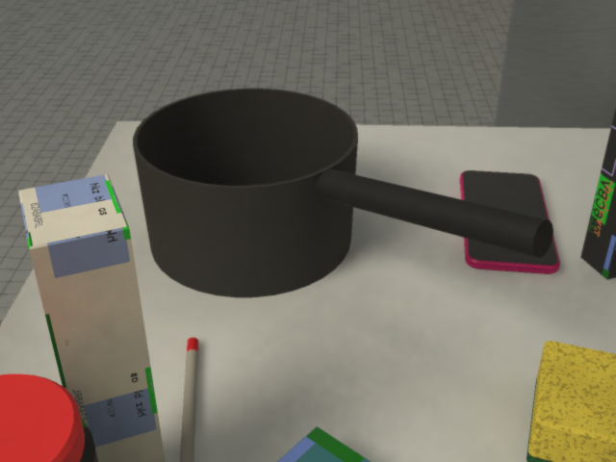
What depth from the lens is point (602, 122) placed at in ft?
8.766

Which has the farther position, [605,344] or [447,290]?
[447,290]

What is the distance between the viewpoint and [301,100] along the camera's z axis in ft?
2.122

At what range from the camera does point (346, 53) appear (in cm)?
358.0

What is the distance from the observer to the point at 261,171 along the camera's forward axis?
695 millimetres

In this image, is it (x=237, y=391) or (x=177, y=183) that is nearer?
(x=237, y=391)

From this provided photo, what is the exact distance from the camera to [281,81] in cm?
330.0

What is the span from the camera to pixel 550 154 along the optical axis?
75.8 cm

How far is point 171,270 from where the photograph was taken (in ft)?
1.911

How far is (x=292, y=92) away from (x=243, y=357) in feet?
0.796

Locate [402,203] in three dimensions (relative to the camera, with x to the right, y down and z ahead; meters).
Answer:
(0.059, -0.017, 0.481)

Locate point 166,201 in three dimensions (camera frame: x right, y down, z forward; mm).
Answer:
(-100, -21, 543)

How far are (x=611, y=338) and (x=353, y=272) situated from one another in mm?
190

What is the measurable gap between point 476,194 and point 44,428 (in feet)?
1.550

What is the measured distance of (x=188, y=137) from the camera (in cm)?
65.4

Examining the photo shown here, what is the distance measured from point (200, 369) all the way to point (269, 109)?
0.253 m

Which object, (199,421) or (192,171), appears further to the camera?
(192,171)
